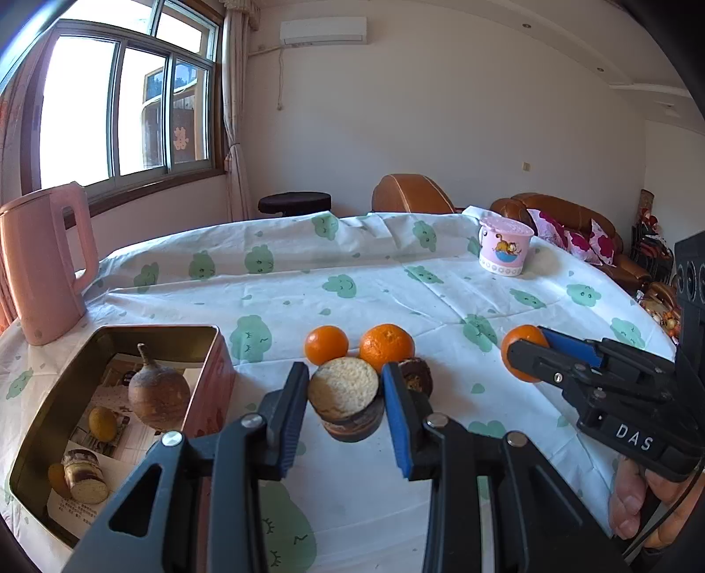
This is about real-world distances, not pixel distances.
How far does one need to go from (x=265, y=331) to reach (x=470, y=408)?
0.664 feet

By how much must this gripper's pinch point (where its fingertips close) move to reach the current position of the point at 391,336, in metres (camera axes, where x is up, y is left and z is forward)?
(0.007, -0.037, 0.081)

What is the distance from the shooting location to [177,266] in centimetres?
35.5

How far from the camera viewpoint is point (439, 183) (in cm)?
226.6

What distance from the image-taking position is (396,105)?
1921 millimetres

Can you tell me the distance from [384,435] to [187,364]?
0.18 metres

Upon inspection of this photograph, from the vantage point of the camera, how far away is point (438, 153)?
83.74 inches

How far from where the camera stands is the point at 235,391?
0.643 ft

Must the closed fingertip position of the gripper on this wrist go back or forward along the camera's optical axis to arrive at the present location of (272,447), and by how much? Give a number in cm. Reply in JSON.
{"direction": "back", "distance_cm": 6.1}

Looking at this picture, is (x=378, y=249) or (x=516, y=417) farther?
(x=378, y=249)

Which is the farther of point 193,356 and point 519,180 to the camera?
point 519,180

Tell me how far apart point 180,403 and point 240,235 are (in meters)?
0.30

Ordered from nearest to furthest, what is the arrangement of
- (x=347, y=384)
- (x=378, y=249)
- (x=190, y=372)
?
1. (x=347, y=384)
2. (x=190, y=372)
3. (x=378, y=249)

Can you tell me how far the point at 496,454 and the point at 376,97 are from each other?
8.618 ft

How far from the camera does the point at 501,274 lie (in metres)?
0.41

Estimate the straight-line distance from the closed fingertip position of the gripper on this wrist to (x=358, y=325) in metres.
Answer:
0.15

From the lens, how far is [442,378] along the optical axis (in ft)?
0.69

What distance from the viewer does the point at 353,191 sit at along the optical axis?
2.35 m

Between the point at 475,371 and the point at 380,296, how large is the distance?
0.15m

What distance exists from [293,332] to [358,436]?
163 mm

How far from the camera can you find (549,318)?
290 mm

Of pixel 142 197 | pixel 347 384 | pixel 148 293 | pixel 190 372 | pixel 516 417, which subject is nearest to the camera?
pixel 347 384

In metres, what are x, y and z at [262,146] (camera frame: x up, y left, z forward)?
(1.434, 0.764, 2.115)

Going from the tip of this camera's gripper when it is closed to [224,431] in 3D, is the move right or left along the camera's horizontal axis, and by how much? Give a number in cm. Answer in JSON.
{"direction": "left", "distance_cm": 3.6}

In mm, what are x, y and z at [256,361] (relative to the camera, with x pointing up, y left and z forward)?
(-53, 79, 226)

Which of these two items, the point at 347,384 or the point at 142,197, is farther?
the point at 142,197

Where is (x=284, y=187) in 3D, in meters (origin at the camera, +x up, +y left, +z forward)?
(1.062, 0.559, 2.310)
